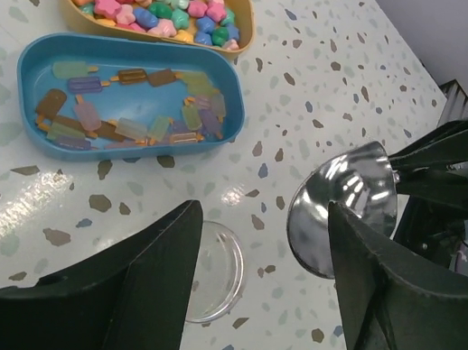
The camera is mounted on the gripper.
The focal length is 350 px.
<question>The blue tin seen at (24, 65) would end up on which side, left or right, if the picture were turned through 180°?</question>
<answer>right</answer>
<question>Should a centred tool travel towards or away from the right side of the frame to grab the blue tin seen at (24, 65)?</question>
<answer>away from</answer>
